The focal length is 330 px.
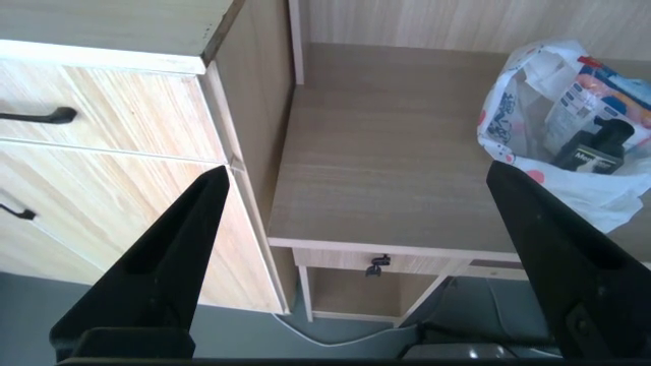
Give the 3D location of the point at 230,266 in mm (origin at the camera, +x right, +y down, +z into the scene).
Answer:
(-192, 164, 703)

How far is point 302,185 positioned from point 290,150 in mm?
72

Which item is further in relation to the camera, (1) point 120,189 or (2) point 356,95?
(2) point 356,95

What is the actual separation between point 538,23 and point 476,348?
904 mm

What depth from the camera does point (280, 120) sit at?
57.9 cm

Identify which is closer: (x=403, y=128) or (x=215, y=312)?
(x=403, y=128)

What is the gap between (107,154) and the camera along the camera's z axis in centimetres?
41.2

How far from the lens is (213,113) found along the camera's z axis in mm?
336

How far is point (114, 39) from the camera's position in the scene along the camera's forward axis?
0.29 m

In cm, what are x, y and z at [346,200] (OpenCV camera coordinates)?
(3.6, 1.8, 50.6)

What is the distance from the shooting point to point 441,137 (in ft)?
1.91

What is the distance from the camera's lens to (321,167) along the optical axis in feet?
1.77

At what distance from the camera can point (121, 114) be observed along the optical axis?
350 millimetres

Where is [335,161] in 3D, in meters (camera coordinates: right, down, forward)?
(0.021, -0.045, 0.549)

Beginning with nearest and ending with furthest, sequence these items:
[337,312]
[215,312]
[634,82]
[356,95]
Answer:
[634,82] < [356,95] < [337,312] < [215,312]

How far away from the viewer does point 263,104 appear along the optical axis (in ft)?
1.56

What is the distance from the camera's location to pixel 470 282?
115.1 centimetres

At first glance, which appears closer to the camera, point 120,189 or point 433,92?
point 120,189

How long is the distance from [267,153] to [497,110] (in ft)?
1.32

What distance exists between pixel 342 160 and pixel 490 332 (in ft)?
2.89

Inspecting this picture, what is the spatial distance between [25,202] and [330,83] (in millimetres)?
569

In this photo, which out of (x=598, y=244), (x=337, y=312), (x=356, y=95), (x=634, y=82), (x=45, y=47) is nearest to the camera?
(x=598, y=244)

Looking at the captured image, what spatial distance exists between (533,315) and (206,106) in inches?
48.02
